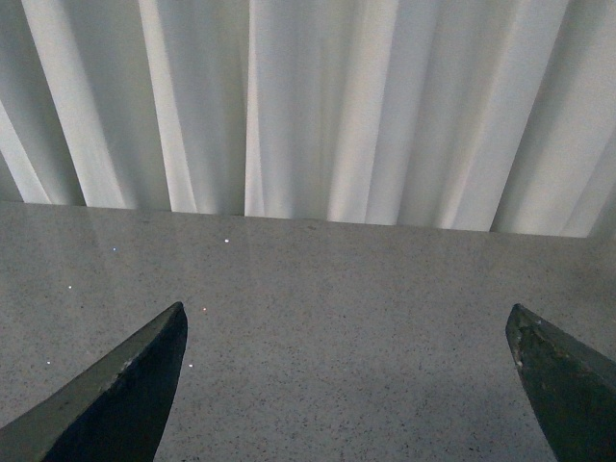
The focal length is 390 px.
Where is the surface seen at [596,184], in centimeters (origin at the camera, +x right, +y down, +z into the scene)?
(46.2, -8.4, 60.9)

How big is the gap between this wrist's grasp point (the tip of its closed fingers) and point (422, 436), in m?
0.307

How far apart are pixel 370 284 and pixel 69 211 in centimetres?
54.9

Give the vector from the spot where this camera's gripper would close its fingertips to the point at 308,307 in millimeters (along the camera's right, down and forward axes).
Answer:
(-8, 69, 388)

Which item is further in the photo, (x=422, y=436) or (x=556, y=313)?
(x=556, y=313)

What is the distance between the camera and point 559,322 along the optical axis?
1.570 feet

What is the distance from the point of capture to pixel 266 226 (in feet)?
2.165

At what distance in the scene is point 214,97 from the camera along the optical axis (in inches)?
23.43

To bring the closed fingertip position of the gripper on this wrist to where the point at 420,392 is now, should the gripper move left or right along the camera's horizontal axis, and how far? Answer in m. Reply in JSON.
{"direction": "right", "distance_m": 0.105}

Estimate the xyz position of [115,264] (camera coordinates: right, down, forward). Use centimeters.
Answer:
(-27.8, 4.0, 55.5)

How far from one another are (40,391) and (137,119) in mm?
425

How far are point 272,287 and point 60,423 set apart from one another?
46.3cm

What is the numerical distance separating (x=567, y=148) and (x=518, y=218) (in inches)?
5.44

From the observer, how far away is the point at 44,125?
62.9 cm

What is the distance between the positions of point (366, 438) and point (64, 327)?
0.362 metres

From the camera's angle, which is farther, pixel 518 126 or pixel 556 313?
pixel 518 126

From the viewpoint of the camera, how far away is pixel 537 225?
65.9cm

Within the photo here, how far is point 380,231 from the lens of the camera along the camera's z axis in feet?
2.151

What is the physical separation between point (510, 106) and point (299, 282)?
1.275 feet

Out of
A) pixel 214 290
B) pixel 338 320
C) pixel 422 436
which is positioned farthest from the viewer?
pixel 214 290

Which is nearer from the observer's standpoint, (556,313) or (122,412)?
(122,412)

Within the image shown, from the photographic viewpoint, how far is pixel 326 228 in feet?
2.166

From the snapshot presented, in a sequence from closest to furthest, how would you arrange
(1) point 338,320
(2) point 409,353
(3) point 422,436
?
(3) point 422,436, (2) point 409,353, (1) point 338,320

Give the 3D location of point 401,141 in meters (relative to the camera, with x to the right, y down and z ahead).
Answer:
(0.145, -0.146, 0.592)

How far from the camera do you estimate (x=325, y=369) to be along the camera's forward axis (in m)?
0.408

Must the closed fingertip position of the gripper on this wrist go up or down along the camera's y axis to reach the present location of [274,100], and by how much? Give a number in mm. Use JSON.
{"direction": "up", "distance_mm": 221}

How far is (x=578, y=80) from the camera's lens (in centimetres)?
52.7
